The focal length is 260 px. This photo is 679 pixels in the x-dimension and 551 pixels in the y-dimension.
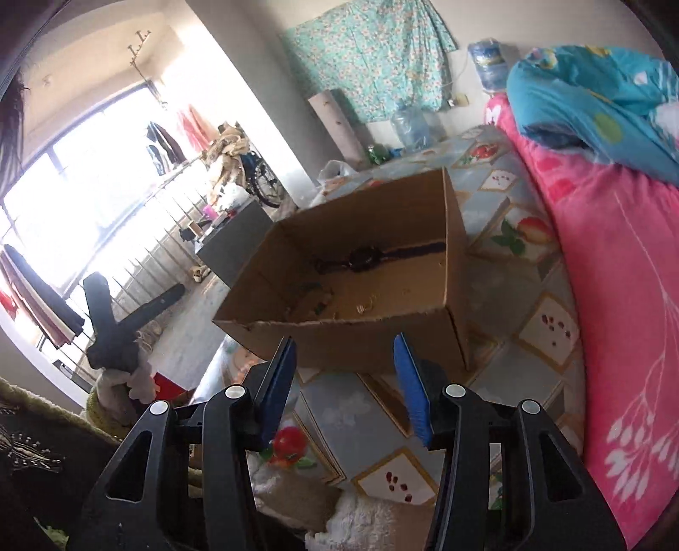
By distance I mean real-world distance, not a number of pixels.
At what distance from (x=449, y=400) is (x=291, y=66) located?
2535 mm

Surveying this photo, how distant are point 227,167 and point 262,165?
0.384m

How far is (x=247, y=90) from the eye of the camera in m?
1.447

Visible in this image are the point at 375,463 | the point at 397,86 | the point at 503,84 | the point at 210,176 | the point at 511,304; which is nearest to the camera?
the point at 375,463

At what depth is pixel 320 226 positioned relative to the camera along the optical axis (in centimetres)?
43.1

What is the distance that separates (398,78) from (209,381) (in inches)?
87.06

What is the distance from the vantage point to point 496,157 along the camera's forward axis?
426 millimetres

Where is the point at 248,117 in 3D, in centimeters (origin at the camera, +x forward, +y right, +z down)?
(163.5, -76.2, -125.0)

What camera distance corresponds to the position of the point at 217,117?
2042 mm

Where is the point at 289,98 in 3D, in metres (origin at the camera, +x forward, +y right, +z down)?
(1.771, -0.480, -1.510)

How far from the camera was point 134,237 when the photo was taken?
1.864 metres

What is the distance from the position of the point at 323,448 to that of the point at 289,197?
2258mm

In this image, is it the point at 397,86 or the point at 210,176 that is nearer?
the point at 397,86

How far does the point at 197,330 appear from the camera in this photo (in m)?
1.642

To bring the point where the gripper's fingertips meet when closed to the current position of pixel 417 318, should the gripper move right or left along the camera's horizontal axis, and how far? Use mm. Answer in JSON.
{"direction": "right", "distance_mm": 48}

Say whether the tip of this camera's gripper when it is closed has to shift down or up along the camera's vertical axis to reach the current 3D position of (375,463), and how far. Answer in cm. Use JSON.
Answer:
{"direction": "down", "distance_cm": 14.5}

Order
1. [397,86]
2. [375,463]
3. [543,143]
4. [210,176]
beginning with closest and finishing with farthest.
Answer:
[375,463], [543,143], [397,86], [210,176]

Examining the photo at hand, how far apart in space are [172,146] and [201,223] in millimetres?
857

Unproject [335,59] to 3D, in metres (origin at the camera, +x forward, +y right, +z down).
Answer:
(1.559, -0.097, -1.788)

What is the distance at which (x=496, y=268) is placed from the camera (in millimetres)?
282

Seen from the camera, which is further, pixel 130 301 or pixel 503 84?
pixel 130 301

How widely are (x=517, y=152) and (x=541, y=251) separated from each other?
1.090ft

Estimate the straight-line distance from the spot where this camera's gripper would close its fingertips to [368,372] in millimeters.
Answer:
174

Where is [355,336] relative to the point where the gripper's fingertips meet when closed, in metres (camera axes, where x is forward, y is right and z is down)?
(0.087, 0.006, 0.012)

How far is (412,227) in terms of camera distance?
37.7 centimetres

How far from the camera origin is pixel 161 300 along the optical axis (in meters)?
0.274

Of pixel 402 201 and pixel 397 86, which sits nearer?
pixel 402 201
